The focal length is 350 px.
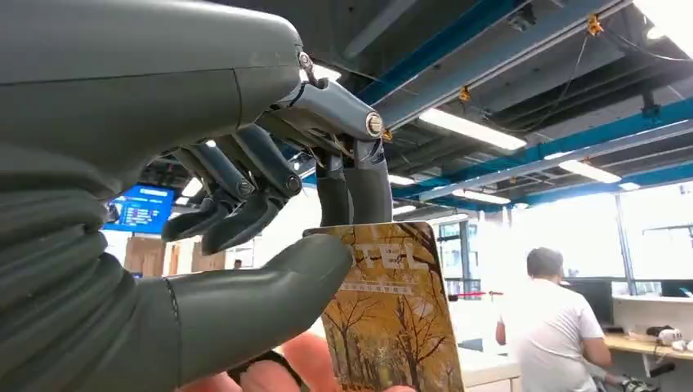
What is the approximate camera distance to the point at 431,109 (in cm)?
269.7

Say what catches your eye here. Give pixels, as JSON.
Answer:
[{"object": "card", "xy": [393, 314]}]

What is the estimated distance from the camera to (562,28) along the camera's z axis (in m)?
2.07

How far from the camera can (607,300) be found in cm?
206.8

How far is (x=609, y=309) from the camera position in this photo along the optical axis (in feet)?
6.78
